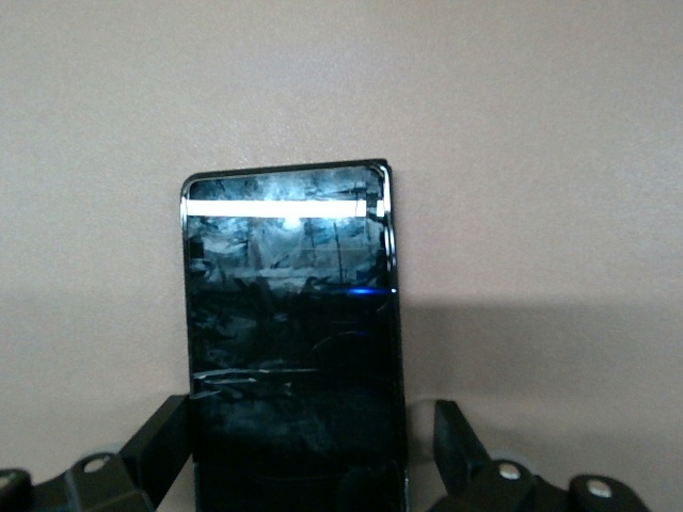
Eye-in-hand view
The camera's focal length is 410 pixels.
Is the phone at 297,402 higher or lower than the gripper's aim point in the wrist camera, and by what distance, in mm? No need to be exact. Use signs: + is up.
+14
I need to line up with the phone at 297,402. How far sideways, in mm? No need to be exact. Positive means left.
+5
